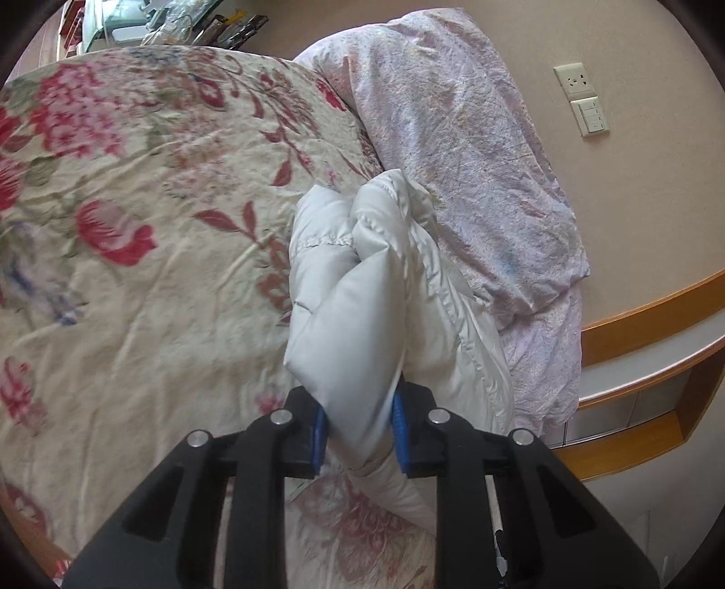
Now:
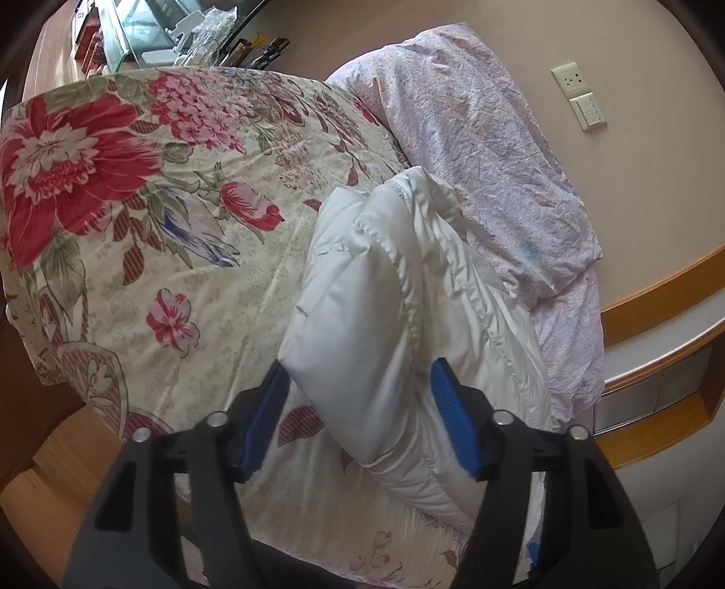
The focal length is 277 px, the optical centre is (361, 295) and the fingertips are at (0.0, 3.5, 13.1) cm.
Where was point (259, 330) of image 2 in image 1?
[109, 404]
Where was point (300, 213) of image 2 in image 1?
[185, 232]
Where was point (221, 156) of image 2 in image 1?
[90, 165]
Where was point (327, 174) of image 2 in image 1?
[243, 172]
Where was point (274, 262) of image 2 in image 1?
[132, 311]
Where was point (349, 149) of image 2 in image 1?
[288, 138]
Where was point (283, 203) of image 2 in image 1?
[161, 221]
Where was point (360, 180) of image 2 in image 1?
[294, 178]
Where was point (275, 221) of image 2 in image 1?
[142, 250]
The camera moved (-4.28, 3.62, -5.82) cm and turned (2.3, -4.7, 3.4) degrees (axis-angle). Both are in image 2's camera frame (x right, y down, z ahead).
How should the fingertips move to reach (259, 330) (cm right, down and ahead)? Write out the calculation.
Same point in image 1: (109, 404)
Lens distortion: too large to triangulate
Depth by eye ≈ 13.6 cm
Right of the camera ≈ -5.3 cm
Down from the camera ≈ 1.8 cm
From the fingertips = (right, down, depth) − fingertips = (-5.3, 1.8, 13.6) − (0.0, 3.5, 13.1) = (-5.3, -1.7, 0.5) cm
Between the fingers? no
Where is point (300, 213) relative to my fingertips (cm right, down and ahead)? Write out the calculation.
Same point in image 1: (185, 232)
Lens distortion: too large to triangulate
Depth by eye ≈ 19.2 cm
Right of the camera ≈ -4.4 cm
Down from the camera ≈ -6.0 cm
From the fingertips = (right, down, depth) − fingertips = (-4.4, -6.0, 19.2) − (0.0, 3.5, 13.1) = (-4.4, -9.5, 6.1) cm
Between the fingers? no
